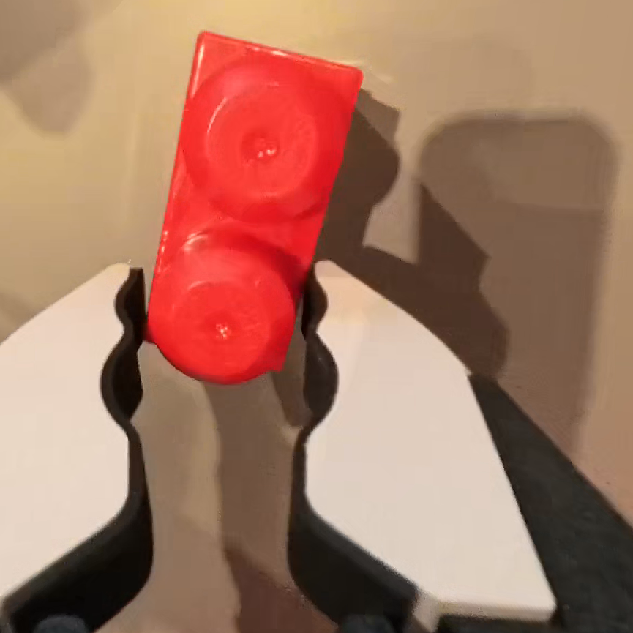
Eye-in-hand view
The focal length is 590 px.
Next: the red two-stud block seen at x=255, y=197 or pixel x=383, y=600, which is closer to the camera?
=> Pixel x=383, y=600 is the nearer one.
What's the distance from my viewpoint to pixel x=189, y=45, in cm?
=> Somewhere near 16.0 cm.
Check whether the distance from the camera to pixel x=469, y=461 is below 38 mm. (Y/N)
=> N.
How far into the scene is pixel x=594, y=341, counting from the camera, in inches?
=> Somewhere near 7.3 in.
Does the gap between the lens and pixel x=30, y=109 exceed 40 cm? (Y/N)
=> N.
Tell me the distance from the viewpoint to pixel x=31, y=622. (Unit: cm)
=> The camera is 6.1 cm from pixel x=31, y=622.
